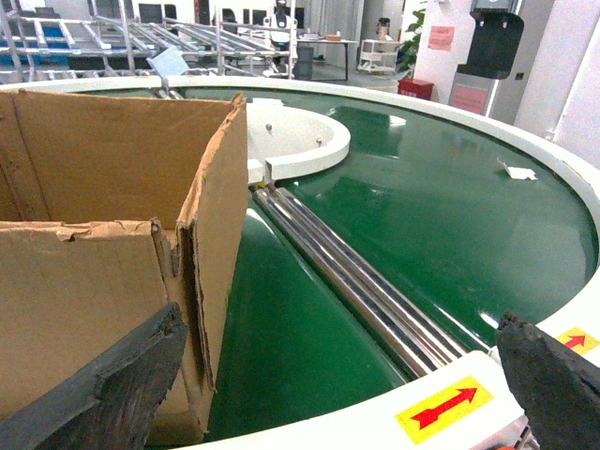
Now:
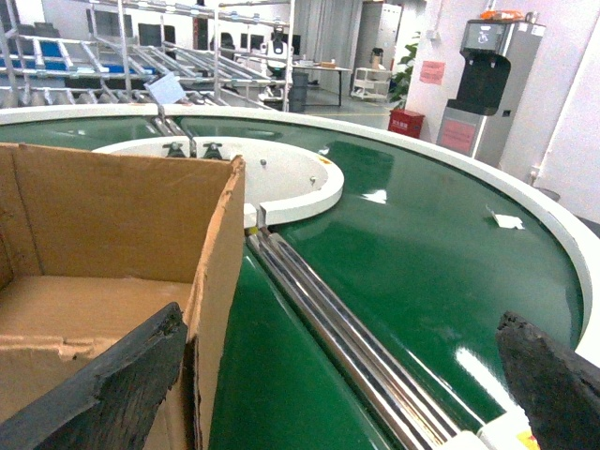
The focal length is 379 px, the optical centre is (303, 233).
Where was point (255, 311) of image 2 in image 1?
[263, 257]
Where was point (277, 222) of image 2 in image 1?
[283, 177]
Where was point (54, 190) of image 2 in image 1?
[58, 138]
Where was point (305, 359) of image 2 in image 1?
[313, 297]
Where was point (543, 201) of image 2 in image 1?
[557, 151]
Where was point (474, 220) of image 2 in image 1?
[485, 173]
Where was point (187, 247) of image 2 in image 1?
hidden
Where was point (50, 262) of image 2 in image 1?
[59, 214]
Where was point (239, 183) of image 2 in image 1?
[240, 116]
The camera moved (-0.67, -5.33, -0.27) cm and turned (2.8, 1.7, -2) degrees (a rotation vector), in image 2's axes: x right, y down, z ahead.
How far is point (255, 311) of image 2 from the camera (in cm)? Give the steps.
In image 1: (263, 257)
Lens distortion: small
Corrected for the turn = (263, 257) rotated by (-2.8, -1.7, 2) degrees = (250, 274)
Parallax in y = 274 - 311 = -37 px
Pixels from centre = 274 - 233 = 41 px
Depth = (focal length * move down - pixels from centre * move ahead) / parallax = (379 * (-5.33) - 41 * (-0.27)) / (-37) = (-2020.07 - (-11.07)) / (-37) = -2009 / (-37) = 54.3 cm
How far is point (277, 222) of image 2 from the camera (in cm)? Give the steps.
In image 1: (283, 177)
Lens distortion: small
Corrected for the turn = (283, 177) rotated by (-2.8, -1.7, 2) degrees = (273, 195)
Parallax in y = 195 - 222 = -27 px
Pixels from centre = 195 - 233 = -38 px
Depth = (focal length * move down - pixels from centre * move ahead) / parallax = (379 * (-5.33) - (-38) * (-0.27)) / (-27) = (-2020.07 - 10.26) / (-27) = -2030.33 / (-27) = 75.2 cm
